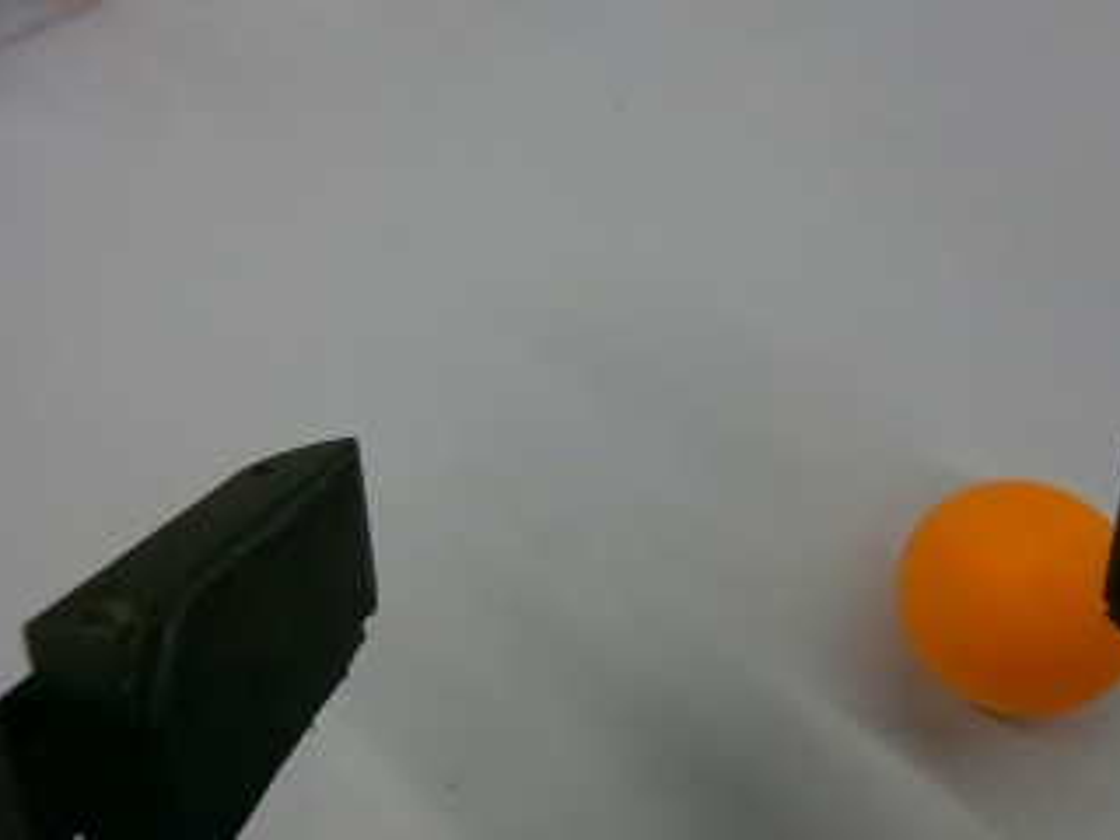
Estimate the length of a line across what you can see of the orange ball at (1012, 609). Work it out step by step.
Real size ≈ 3.8 cm
Opposite edges: (985, 485), (1037, 717)
Size in pixels = √((1037 - 985)² + (717 - 485)²) = 238 px
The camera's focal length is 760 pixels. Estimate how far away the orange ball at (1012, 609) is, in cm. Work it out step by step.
Depth = focal length × real size / size in pixels = 760 × 3.8 / 238 = 12.1 cm
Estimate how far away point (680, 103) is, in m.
0.237
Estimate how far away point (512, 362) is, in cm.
18.6
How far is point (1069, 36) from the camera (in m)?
0.253
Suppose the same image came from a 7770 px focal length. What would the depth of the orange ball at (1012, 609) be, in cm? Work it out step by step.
Depth = focal length × real size / size in pixels = 7770 × 3.8 / 238 = 124.1 cm
